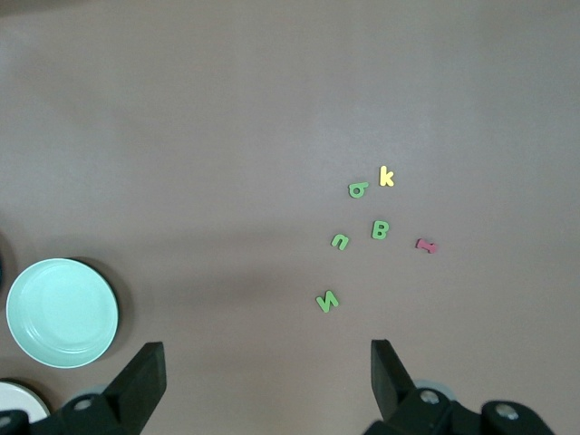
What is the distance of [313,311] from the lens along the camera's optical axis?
0.622 metres

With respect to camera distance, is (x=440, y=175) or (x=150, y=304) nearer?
(x=440, y=175)

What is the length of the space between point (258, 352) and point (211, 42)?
545 mm

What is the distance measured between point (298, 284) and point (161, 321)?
0.847 ft

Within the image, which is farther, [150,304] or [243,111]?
[150,304]

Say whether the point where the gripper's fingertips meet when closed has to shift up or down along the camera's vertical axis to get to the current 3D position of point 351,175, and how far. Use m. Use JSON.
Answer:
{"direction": "up", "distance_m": 0.134}

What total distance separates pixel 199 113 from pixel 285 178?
0.600 feet

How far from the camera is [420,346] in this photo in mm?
622

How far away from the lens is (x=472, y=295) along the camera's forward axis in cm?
61.0

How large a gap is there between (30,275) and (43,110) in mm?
292

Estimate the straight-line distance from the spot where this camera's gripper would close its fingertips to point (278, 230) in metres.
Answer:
0.448

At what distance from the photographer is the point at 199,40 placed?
58.4cm

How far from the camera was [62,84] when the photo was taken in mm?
599

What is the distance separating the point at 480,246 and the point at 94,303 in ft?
2.257

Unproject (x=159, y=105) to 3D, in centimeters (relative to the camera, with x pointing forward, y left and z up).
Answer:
(59.7, 22.7, 19.4)

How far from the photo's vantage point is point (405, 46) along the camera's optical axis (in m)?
0.574

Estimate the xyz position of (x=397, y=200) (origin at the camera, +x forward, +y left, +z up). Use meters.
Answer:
(0.599, -0.180, 0.031)

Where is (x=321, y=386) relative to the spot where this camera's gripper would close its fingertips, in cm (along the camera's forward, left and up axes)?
(47.2, -6.4, -24.6)

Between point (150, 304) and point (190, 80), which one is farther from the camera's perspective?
point (150, 304)

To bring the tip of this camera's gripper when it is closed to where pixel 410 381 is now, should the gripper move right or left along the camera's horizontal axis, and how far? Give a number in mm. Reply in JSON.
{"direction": "right", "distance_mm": 50}

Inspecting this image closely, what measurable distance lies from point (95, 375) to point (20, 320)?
0.165m

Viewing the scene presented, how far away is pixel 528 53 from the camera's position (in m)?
0.568

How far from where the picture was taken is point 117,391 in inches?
4.47

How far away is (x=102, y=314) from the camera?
0.626m

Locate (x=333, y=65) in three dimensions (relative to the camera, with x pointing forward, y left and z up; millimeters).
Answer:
(581, -70, 255)
